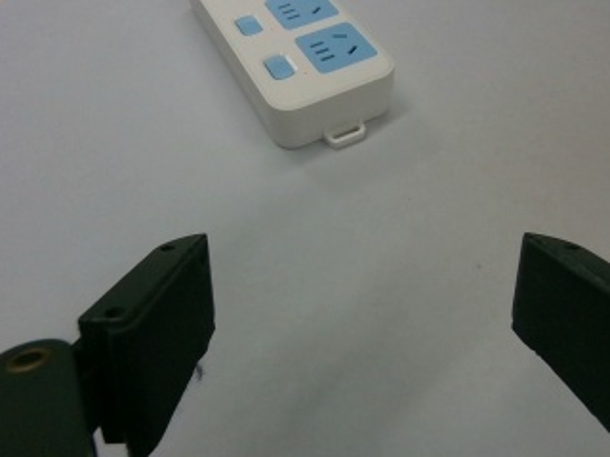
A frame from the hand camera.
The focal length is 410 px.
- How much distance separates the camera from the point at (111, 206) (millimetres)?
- 208 millimetres
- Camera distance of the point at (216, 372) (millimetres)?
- 162 millimetres
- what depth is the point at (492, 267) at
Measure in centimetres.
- 17.5 centimetres
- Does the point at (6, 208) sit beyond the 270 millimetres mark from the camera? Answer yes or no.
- No
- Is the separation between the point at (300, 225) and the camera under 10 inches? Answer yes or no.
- Yes
